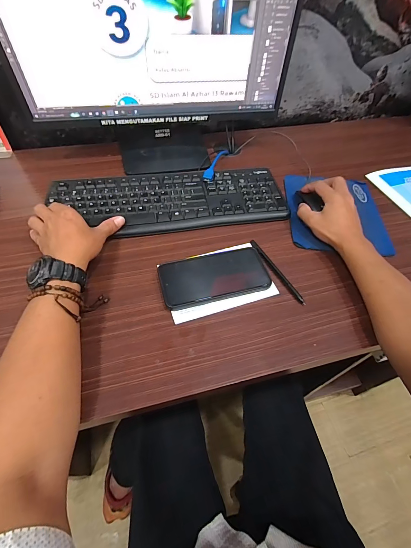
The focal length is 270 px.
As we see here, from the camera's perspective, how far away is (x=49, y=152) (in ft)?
2.061

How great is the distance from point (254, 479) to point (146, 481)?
0.213 metres

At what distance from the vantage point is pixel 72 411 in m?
0.280

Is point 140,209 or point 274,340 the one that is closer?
point 274,340

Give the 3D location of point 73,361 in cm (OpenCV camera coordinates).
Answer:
(-14.6, 9.7, 29.8)

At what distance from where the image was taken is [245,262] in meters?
0.427

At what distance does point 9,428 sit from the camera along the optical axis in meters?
0.231

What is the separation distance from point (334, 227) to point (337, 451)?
92.8 centimetres

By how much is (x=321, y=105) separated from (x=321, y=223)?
20.00 inches

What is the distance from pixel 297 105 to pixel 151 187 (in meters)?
0.503

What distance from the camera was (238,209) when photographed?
0.491 m

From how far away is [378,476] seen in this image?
3.044 feet

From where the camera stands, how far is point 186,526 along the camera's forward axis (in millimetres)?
428

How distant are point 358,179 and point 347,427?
898 millimetres

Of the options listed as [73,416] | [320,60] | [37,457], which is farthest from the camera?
[320,60]

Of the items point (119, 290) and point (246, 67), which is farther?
point (246, 67)

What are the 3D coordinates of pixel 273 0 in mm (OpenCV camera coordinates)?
(112, -452, 443)

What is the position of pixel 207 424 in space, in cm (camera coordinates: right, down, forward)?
(0.6, 53.6, 95.4)

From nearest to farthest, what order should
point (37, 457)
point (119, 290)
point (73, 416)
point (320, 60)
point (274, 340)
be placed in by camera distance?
point (37, 457)
point (73, 416)
point (274, 340)
point (119, 290)
point (320, 60)

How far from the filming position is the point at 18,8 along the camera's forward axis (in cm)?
39.4

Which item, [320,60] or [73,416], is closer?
[73,416]

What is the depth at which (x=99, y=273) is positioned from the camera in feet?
1.363

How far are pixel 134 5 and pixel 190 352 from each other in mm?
530
